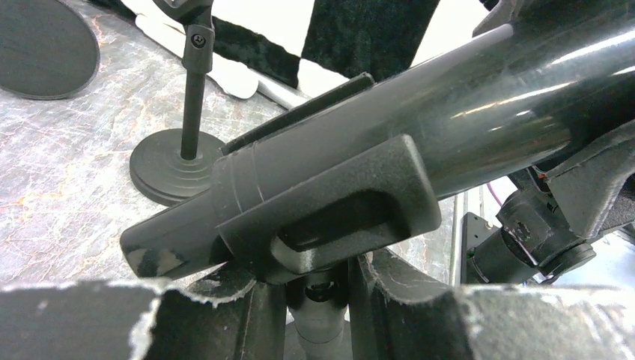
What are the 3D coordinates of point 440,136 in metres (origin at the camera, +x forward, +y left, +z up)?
(0.071, -0.026, 0.010)

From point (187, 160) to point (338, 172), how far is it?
0.31 m

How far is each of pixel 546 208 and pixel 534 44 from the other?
29.3 centimetres

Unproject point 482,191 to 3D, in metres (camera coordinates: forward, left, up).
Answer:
(0.562, -0.279, -0.019)

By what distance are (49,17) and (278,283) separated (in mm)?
407

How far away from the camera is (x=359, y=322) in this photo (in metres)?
0.08

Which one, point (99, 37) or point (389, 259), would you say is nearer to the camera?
point (389, 259)

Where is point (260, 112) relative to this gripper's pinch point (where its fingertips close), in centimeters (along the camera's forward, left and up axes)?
(34.0, 9.1, 12.1)

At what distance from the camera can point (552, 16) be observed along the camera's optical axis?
0.226 ft

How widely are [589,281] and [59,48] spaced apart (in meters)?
0.76

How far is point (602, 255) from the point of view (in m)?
0.55

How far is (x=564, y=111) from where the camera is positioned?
7.0cm

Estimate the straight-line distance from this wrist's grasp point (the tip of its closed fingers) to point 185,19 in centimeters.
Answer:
20.0

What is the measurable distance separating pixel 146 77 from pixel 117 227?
254 millimetres

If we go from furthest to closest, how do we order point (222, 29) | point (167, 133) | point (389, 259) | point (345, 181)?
point (222, 29)
point (167, 133)
point (389, 259)
point (345, 181)

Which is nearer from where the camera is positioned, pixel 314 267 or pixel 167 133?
pixel 314 267

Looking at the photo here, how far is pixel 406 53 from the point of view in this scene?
431mm

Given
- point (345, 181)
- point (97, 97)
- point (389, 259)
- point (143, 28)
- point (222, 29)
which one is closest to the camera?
point (345, 181)

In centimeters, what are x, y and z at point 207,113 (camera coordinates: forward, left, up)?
(44.5, 15.9, 9.3)

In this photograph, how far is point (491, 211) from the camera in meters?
0.53

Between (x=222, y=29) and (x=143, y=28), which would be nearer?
(x=222, y=29)

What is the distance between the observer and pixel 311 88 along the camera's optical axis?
486 millimetres

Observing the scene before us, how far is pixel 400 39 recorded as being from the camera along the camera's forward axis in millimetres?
420

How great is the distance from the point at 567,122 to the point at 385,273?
5.4 centimetres

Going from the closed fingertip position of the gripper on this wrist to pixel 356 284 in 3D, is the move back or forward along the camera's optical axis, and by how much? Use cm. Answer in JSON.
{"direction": "back", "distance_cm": 6.2}

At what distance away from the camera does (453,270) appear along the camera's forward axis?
1.326 ft

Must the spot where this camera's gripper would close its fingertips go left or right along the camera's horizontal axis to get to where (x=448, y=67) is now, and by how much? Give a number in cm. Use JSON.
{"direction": "right", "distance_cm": 3.0}
